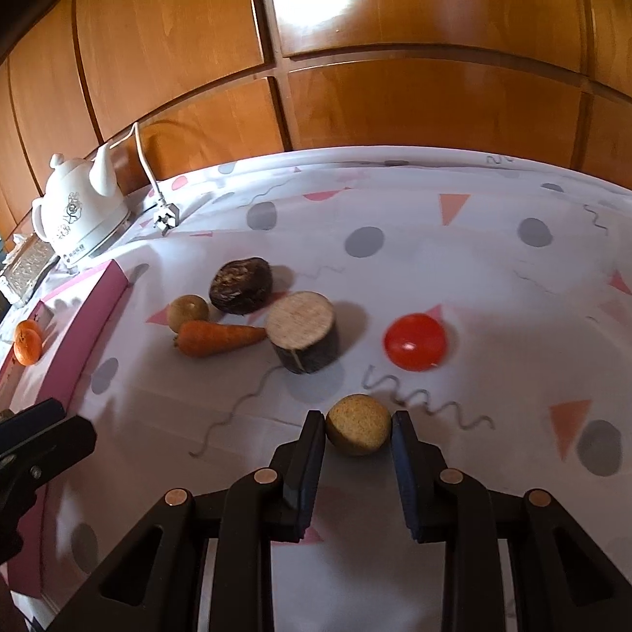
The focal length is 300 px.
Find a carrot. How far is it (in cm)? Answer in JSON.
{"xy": [200, 339], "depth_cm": 15.2}
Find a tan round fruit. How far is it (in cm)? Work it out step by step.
Position in the image: (357, 422)
Opposite edges: (336, 403), (380, 447)
Size in the image = sqrt((380 - 336)^2 + (447 - 403)^2) = 62 px
Actual size ≈ 2.4 cm
Distance = focal length * actual size / size in the image = 300 * 2.4 / 62 = 11.6 cm
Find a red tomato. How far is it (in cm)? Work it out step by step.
Position in the image: (416, 343)
Opposite edges: (386, 352), (444, 333)
Size in the image = sqrt((444 - 386)^2 + (352 - 333)^2) = 61 px
Actual size ≈ 2.9 cm
Distance = focal length * actual size / size in the image = 300 * 2.9 / 61 = 14.3 cm
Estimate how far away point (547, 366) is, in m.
0.136
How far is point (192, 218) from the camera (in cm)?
29.2
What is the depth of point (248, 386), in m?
0.147
